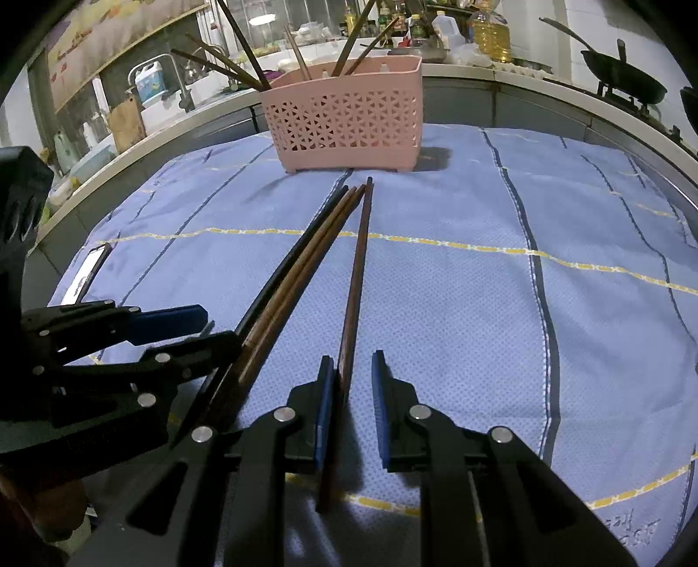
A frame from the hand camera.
what depth is pixel (524, 356) at -> approximately 0.113 m
Estimate the camera's range to pixel (441, 335). -> approximately 0.132 m
Less than 0.096 m between the lens and pixel (313, 425)? Return a boolean. -> true
Pixel (313, 425) and pixel (524, 356): distance? -> approximately 0.106 m
the depth at pixel (414, 325)? -> approximately 0.138 m
Of the two, pixel (405, 206) and pixel (232, 205), which one is farther back? -> pixel (232, 205)
Pixel (405, 206) from pixel (414, 325), distance? -> approximately 0.109 m
